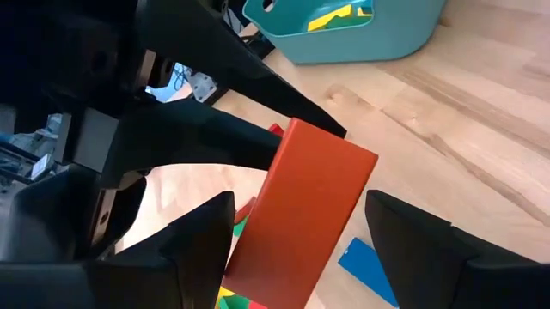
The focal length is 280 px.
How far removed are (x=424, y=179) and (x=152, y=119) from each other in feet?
0.873

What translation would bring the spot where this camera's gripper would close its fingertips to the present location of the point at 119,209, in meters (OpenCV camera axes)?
(-0.093, 0.008, 0.036)

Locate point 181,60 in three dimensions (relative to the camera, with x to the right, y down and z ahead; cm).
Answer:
(-3.0, -3.0, 8.6)

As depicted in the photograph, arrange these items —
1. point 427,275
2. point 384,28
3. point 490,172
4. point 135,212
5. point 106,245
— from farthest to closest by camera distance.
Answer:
point 384,28 > point 490,172 > point 135,212 > point 106,245 > point 427,275

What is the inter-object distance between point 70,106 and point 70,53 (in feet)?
0.054

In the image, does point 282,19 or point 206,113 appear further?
point 282,19

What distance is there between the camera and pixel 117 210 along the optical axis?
0.475 feet

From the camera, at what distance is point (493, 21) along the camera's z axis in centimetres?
32.6

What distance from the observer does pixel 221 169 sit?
0.458 meters

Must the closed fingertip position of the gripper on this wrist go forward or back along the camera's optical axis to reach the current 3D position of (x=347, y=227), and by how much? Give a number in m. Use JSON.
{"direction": "forward", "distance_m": 0.185}

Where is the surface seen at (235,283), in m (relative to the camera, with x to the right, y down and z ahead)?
(-0.014, 0.041, 0.090)

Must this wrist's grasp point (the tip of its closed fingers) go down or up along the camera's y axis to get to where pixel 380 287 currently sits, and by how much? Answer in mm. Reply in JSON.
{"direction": "down", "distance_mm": 96}

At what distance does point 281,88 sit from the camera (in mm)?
96

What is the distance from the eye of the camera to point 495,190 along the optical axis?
239 mm

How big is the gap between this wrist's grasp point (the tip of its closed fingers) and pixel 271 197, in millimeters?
28

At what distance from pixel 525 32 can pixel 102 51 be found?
40.0 centimetres

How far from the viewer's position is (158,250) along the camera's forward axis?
63mm

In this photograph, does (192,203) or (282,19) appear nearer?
(192,203)

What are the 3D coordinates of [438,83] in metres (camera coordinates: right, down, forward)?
(0.189, -0.086, 0.324)

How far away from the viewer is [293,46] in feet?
1.445

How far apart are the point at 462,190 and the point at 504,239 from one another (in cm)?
5.0

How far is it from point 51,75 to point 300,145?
79 mm

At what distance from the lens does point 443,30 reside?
1.182ft

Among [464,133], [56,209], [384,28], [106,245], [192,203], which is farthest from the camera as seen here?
[192,203]

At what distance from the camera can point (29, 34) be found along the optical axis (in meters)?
0.079

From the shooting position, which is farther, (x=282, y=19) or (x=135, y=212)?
(x=282, y=19)
